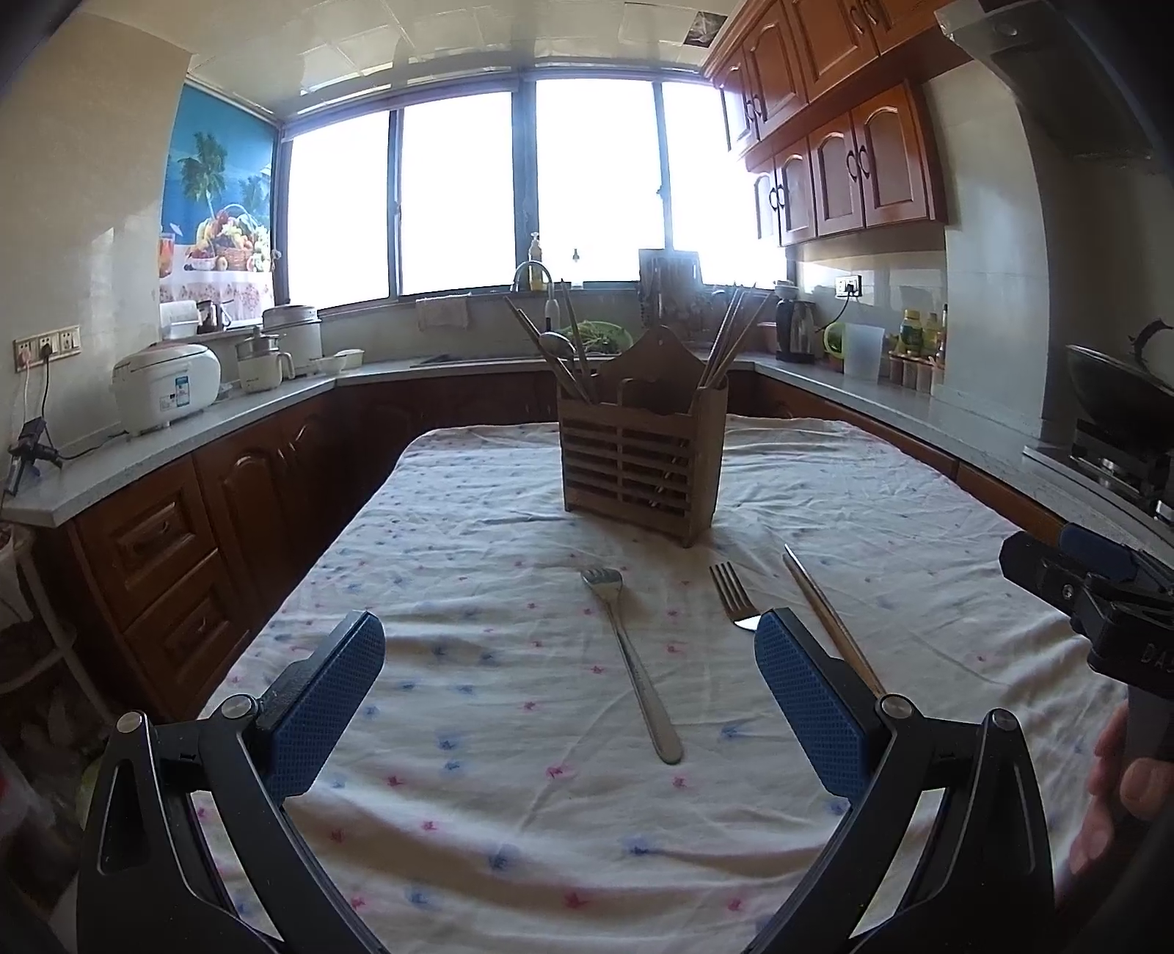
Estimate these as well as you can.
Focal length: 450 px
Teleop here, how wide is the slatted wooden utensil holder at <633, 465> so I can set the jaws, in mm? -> 156 mm.
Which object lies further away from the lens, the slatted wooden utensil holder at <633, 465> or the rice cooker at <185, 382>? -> The rice cooker.
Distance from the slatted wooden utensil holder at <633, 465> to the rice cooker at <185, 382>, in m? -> 1.204 m.
